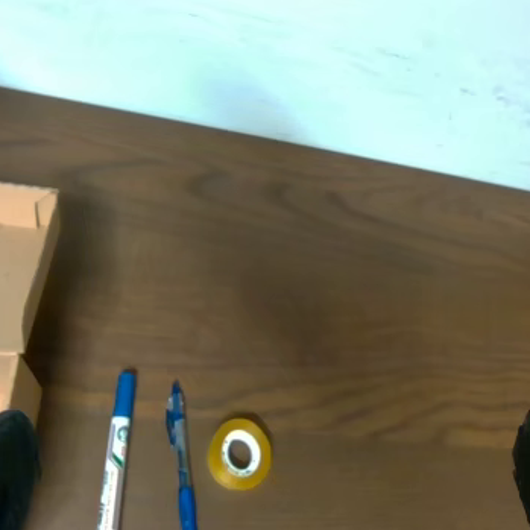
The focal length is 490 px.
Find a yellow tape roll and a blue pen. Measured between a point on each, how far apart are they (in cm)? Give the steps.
Yellow tape roll: pixel (237, 477), depth ~ 41.5 cm
Blue pen: pixel (113, 489), depth ~ 39.1 cm
Difference in the image plane ~ 9.8 cm
Depth difference = 41.5 - 39.1 = 2.4 cm
Distance = sqrt(difference in the image plane**2 + depth difference**2) = sqrt(9.8**2 + 2.4**2) = 10.1 cm
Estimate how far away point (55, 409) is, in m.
0.419
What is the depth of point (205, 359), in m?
0.470
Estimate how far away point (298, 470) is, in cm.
44.3
